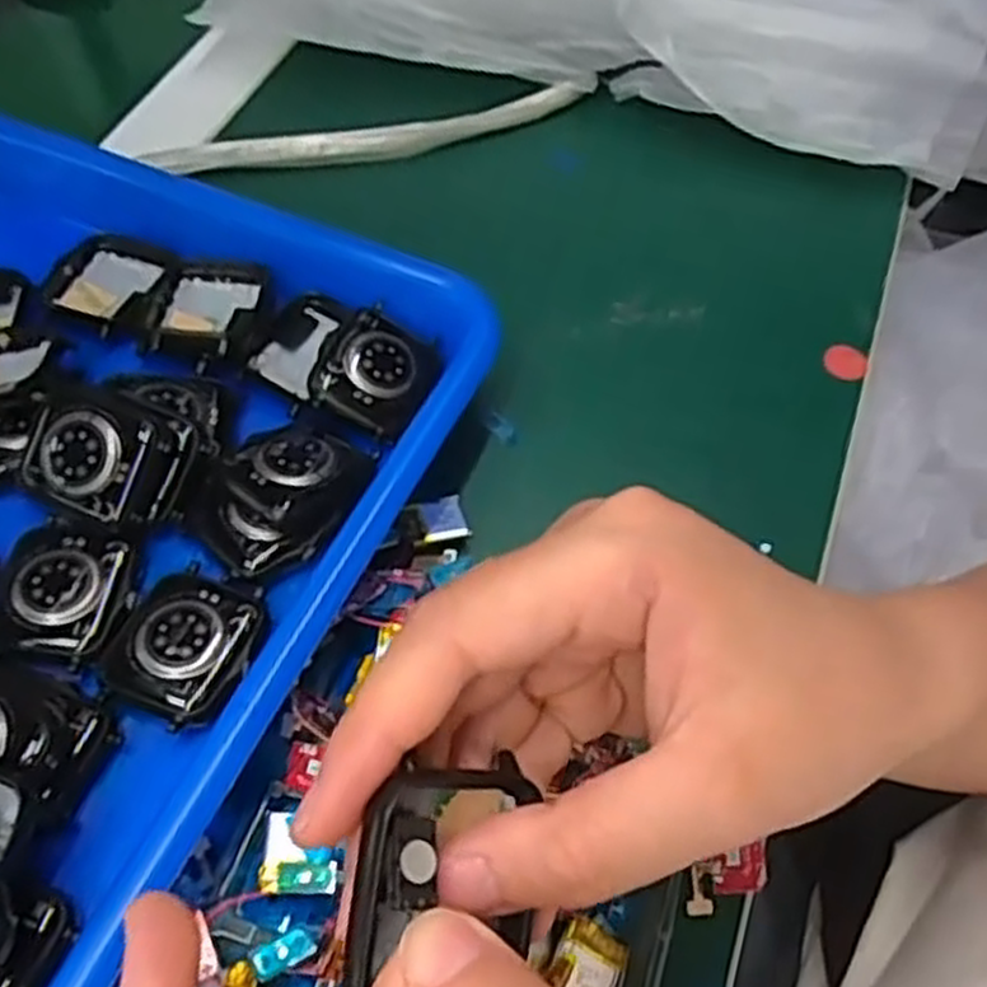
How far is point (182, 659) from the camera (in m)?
0.270
